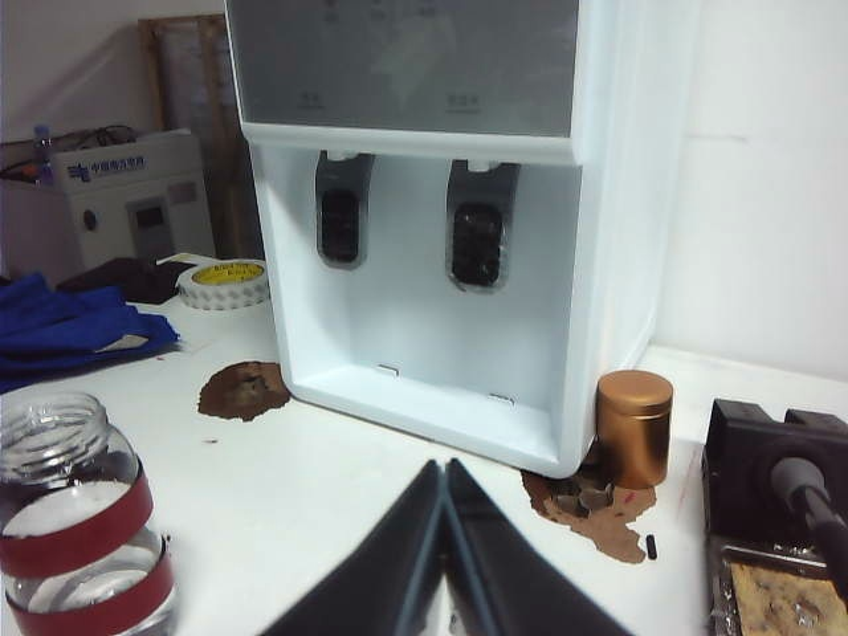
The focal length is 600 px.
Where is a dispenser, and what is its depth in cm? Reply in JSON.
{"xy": [467, 158], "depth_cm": 32.8}
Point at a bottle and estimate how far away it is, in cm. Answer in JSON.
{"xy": [84, 555], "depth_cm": 24.0}
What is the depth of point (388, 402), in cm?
45.5
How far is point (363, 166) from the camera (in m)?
0.390
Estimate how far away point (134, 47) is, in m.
2.027
